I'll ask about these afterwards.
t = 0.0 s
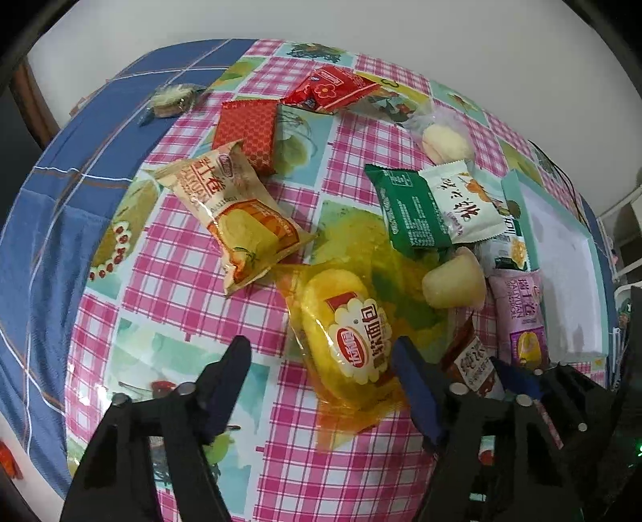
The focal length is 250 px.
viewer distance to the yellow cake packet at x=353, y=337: 4.4 inches
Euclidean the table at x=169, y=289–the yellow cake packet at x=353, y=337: 4.8 inches
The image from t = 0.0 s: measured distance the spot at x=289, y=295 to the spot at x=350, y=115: 8.0 inches
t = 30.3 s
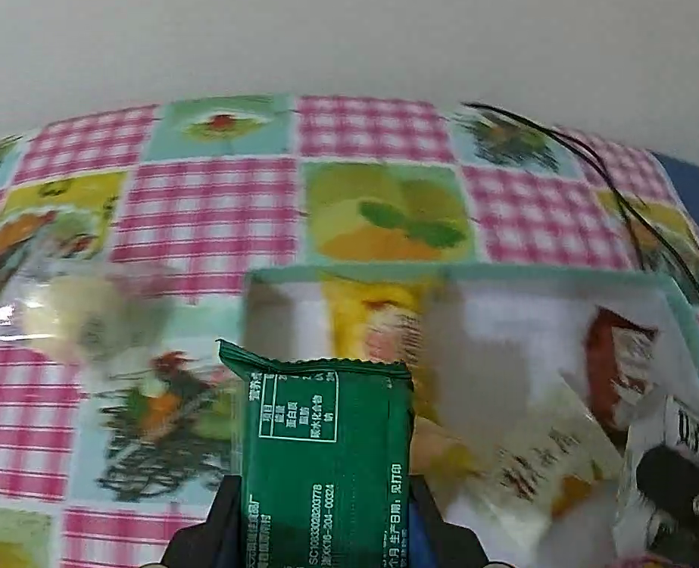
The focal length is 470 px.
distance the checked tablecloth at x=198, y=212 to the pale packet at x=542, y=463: 10.0 inches
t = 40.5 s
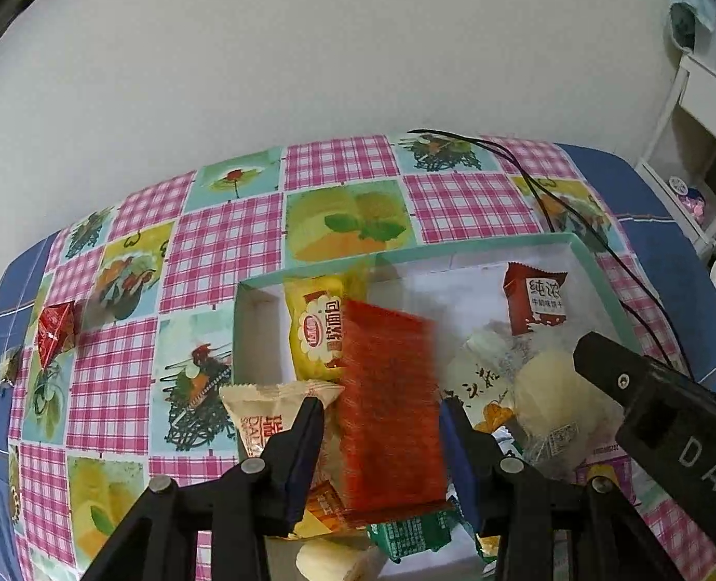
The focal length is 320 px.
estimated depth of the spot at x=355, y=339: 6.3 inches
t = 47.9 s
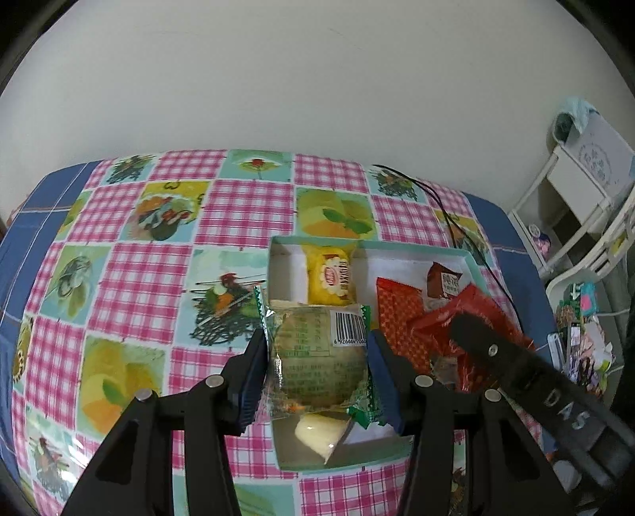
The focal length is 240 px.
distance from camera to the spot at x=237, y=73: 10.8 inches
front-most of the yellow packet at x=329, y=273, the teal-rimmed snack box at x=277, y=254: The yellow packet
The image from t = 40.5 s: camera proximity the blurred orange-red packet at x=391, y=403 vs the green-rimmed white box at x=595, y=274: The blurred orange-red packet
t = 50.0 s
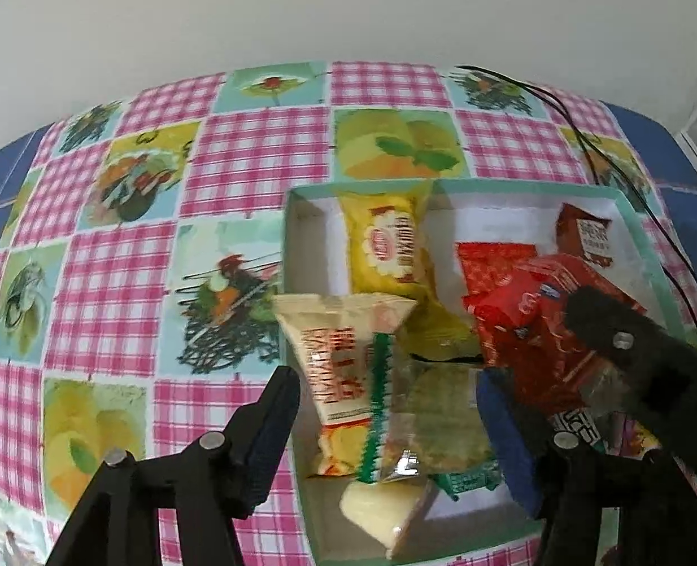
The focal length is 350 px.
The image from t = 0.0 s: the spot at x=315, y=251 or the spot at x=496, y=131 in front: The spot at x=315, y=251
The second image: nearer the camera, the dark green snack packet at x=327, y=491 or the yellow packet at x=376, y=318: The dark green snack packet
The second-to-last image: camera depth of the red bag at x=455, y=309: 5.6 inches
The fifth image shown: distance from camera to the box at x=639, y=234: 8.6 inches
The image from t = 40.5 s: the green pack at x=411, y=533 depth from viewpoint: 4.9 inches
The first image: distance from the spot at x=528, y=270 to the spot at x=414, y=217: 5.5 inches
